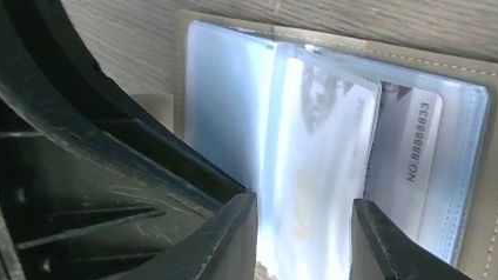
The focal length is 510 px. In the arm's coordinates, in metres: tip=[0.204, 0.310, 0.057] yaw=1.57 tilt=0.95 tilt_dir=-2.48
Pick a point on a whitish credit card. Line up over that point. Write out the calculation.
Whitish credit card: at (404, 138)
Going straight down, the gripper lands at: (358, 190)
Gap right in the image ≈ 0.012 m
Gap up in the image ≈ 0.018 m
Image right, in the arm's axes = (cos(yaw), sin(yaw)) = (cos(1.57), sin(1.57)) = (0.001, 1.000)
Image up, in the arm's axes = (-sin(yaw), cos(yaw)) = (-1.000, 0.001)
Move = gap right × image right + gap up × image up = 0.012 × (0.001, 1.000) + 0.018 × (-1.000, 0.001) = (-0.018, 0.012) m
New position = tip + move = (0.204, 0.310) + (-0.018, 0.012) = (0.186, 0.322) m
Distance to move = √((-0.018)² + 0.012²) = 0.022 m
Lined up before the move (within 0.02 m)? 0.022 ≥ 0.02, so no
